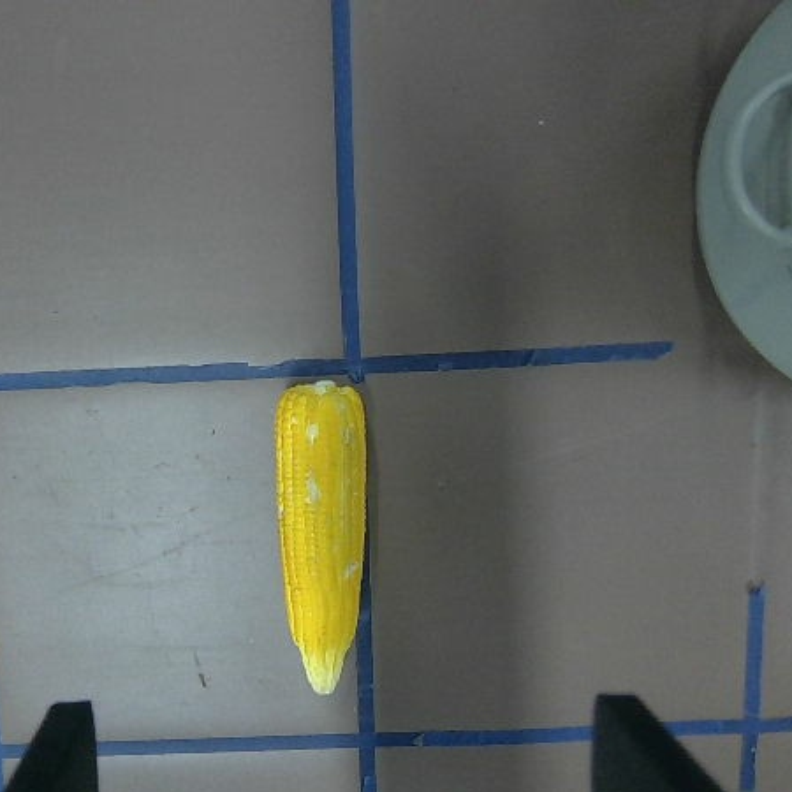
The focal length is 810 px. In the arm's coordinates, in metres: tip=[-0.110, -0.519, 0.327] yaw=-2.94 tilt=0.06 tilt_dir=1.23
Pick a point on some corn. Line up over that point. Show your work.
Corn: pixel (322, 435)
Going straight down, the gripper lands at: (313, 453)
Offset right in the image ≈ 0.006 m
Offset up in the image ≈ 0.009 m
Image right, in the arm's axes = (cos(yaw), sin(yaw)) = (cos(-2.94), sin(-2.94)) = (-0.980, -0.200)
Image up, in the arm's axes = (-sin(yaw), cos(yaw)) = (0.200, -0.980)
Move = offset right × image right + offset up × image up = 0.006 × (-0.980, -0.200) + 0.009 × (0.200, -0.980) = (-0.004, -0.010) m
Target = tip + move = (-0.110, -0.519) + (-0.004, -0.010) = (-0.114, -0.529) m
Distance to move = √((-0.004)² + (-0.010)²) = 0.011 m
Lined up already (within 0.02 m)? 0.011 < 0.02, so yes
